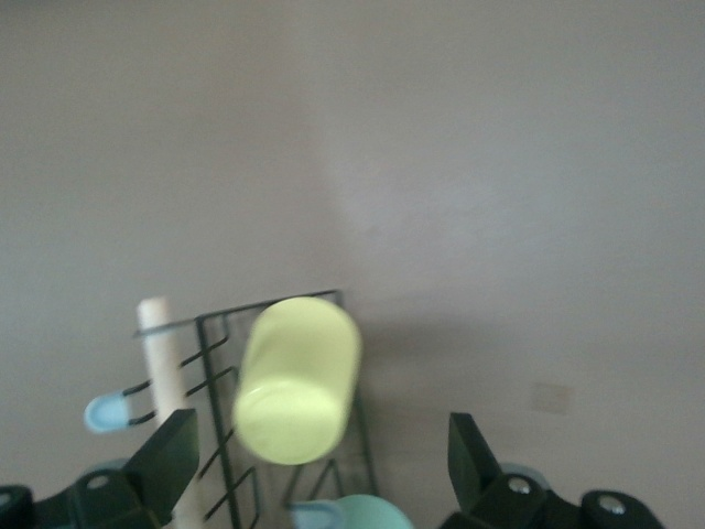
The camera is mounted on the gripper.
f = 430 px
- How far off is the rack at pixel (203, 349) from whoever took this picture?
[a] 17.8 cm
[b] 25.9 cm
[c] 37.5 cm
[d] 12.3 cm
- [c]
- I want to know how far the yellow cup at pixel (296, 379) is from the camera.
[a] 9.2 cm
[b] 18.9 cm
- [b]
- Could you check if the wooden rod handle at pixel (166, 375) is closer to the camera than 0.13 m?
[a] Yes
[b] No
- [b]
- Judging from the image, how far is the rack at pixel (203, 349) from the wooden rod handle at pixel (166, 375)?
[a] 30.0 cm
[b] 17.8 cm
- [b]
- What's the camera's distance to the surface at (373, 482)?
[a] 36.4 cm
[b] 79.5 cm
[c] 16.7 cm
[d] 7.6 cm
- [a]
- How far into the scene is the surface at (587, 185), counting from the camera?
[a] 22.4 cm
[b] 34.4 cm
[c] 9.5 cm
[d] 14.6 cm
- [b]
